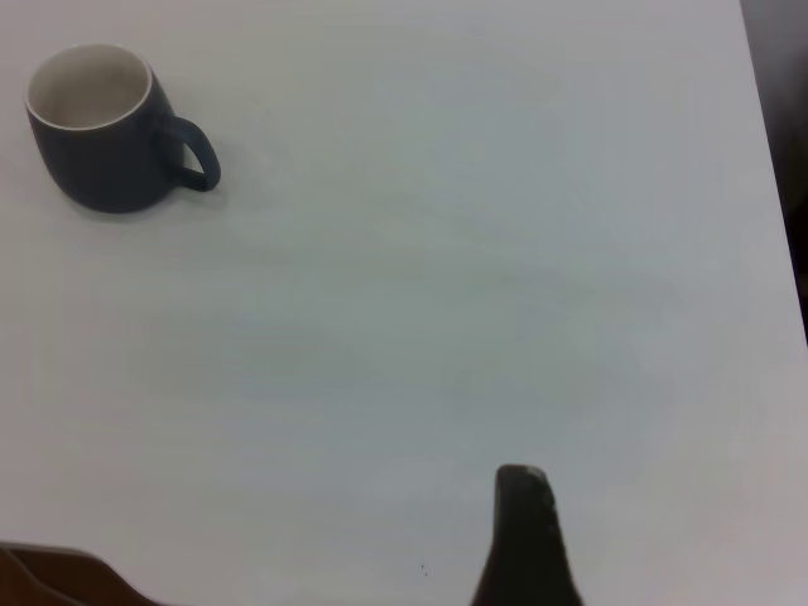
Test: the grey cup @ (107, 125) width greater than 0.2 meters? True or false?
false
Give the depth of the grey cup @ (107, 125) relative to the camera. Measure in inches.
About 18.8 inches from the camera.
